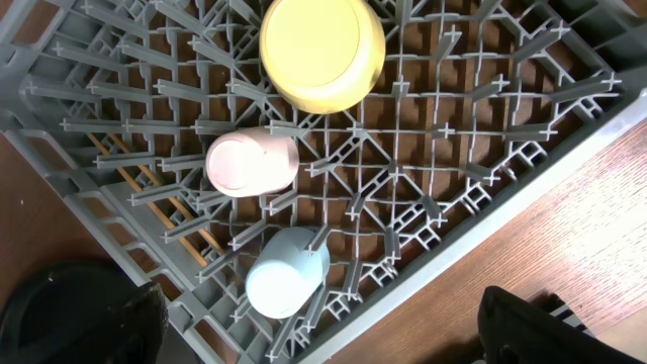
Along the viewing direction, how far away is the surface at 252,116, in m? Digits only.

0.382

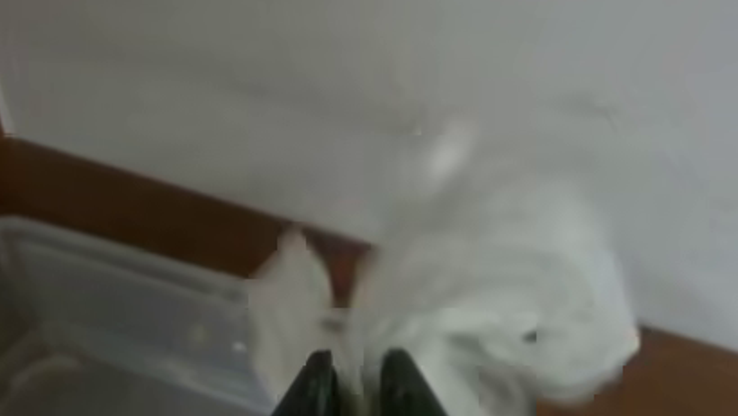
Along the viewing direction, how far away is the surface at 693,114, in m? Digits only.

0.369

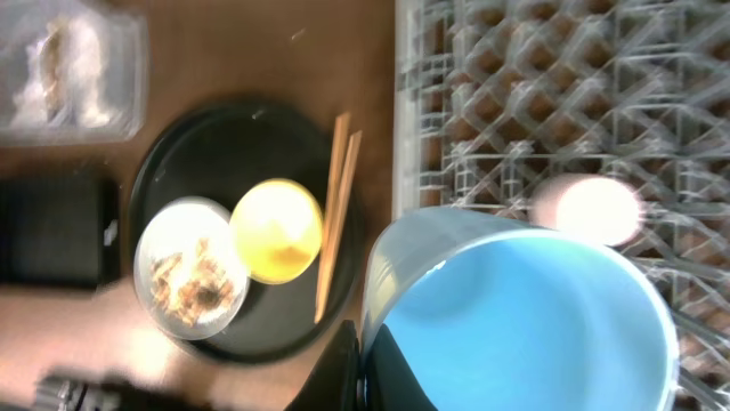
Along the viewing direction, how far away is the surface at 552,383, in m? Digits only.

0.130

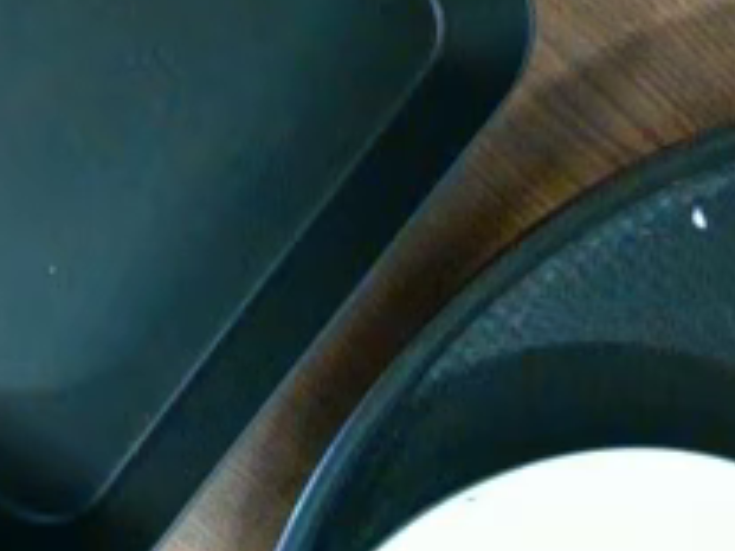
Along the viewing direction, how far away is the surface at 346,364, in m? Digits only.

0.301

